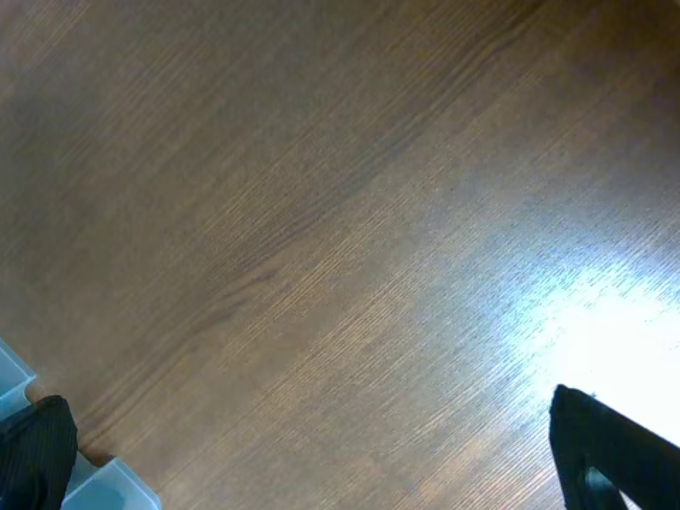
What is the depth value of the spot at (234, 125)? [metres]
0.384 m
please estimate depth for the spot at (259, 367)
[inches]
15.5 in
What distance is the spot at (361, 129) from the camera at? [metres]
0.387 m
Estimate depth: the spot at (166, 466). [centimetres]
39.7 cm
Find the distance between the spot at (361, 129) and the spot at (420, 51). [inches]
3.1 in
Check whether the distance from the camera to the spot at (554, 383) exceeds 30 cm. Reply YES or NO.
YES
